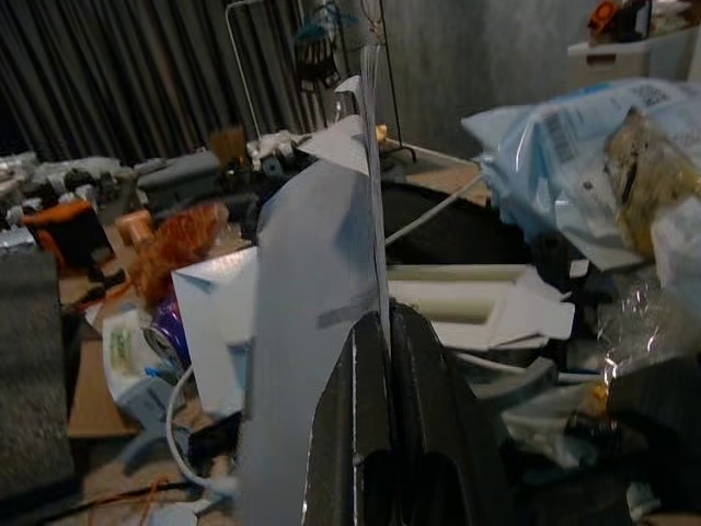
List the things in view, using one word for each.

Gripper, paper, boxes, bags, can, cables, curtain, wall

How far does the sheet at column 319, row 275 lie from the point of view of this shot? Reply in plain English.

Roughly 0.15 meters from the viewpoint.

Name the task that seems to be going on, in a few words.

Gripping sheets of paper

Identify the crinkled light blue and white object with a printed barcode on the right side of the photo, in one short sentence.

It is a plastic mailing bag.

Give the 3D distance separating the sheet at column 319, row 275 and the spot at column 458, row 338. Reply in plain English.

~0.10 meters

How far away from the viewer does the spot at column 669, row 288 sit? Reply in plain English.

0.17 meters, roughly.

